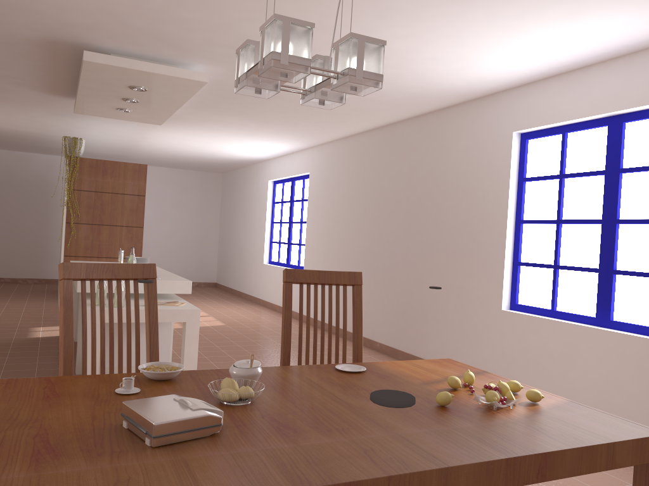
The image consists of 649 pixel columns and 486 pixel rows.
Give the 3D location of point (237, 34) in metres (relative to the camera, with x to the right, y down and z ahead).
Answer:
(-0.57, -1.37, 3.69)

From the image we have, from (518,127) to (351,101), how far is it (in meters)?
1.58

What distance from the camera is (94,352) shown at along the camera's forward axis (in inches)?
73.6

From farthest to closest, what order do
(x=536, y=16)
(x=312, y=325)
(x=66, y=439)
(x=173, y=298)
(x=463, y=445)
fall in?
(x=312, y=325) → (x=173, y=298) → (x=536, y=16) → (x=463, y=445) → (x=66, y=439)

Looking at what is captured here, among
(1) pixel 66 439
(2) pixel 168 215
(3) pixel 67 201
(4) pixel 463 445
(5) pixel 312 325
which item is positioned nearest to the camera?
(1) pixel 66 439

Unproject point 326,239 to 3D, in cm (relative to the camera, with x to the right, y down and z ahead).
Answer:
(3, -5, 747)

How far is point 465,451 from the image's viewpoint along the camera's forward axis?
124cm

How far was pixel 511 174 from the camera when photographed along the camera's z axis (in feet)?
14.8

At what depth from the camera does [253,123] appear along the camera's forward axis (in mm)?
6566

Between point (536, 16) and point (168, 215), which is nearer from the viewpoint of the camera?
point (536, 16)

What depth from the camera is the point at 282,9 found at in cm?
324

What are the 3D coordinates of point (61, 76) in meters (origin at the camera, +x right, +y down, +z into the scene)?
(-2.34, -1.49, 5.00)

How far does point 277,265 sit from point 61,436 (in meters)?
8.14

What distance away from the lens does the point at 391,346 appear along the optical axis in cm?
592

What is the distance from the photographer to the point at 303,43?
4.36 ft

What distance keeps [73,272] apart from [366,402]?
103 centimetres

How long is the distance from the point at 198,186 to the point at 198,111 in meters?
6.17

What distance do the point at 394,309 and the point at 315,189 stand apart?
2592 millimetres

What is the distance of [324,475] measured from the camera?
3.49 feet

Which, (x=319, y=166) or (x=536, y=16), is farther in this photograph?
(x=319, y=166)

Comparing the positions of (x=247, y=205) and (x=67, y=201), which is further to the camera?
(x=247, y=205)

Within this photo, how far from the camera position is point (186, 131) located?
7.37 metres

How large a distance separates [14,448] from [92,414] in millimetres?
239
